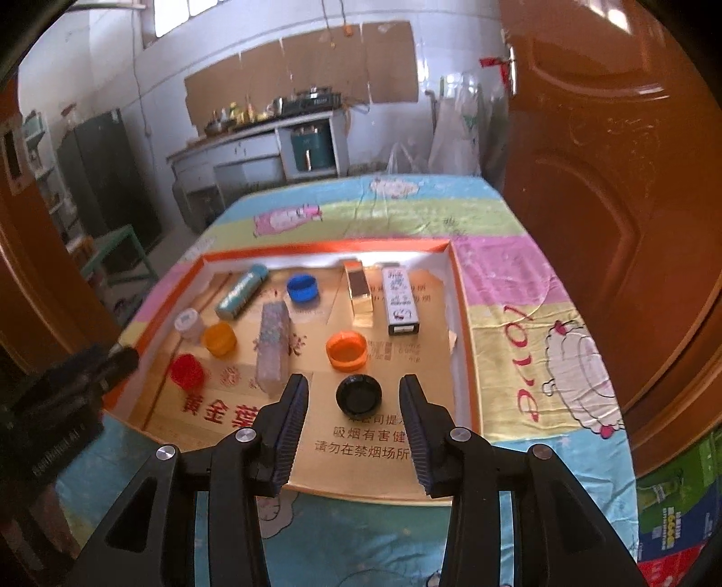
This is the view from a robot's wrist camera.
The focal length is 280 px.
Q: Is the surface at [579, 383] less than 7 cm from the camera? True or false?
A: false
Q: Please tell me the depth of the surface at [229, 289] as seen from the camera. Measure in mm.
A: 298 mm
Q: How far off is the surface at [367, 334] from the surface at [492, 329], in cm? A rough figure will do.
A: 11 cm
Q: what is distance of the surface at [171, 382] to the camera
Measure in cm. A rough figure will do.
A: 21 cm
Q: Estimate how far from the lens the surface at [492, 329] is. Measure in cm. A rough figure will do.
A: 22 cm
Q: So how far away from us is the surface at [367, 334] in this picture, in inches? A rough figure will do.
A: 9 in
